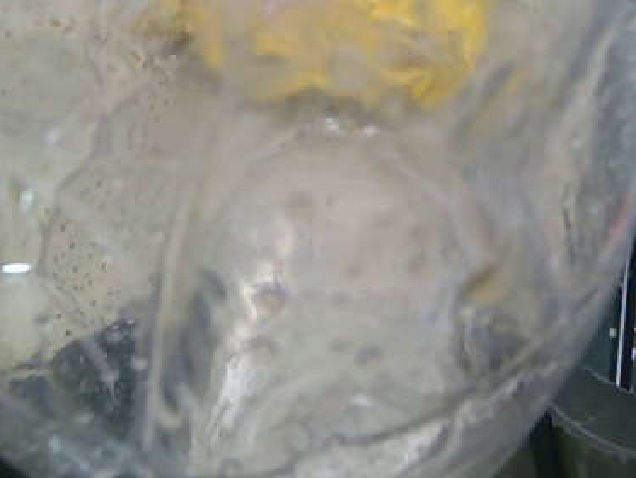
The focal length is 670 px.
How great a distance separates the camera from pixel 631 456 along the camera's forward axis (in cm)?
5.5

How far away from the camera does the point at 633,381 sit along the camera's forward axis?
15.34 inches

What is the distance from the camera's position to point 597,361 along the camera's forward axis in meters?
0.399

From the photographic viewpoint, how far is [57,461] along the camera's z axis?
0.078 meters

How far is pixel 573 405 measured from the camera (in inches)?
3.15

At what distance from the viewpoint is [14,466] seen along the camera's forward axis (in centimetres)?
6.9

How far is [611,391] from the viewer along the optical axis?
0.085m
